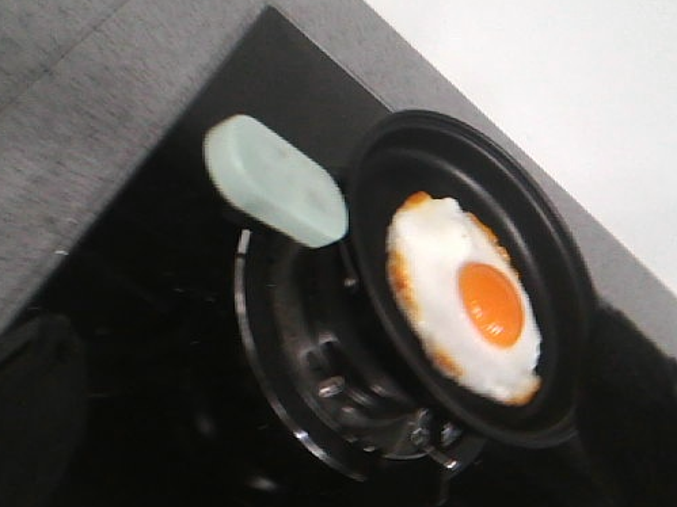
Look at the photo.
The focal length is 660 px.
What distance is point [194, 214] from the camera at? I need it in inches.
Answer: ~12.9 inches
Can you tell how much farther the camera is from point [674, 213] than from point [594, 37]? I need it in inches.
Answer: ~3.7 inches
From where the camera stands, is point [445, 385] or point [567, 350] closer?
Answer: point [445, 385]
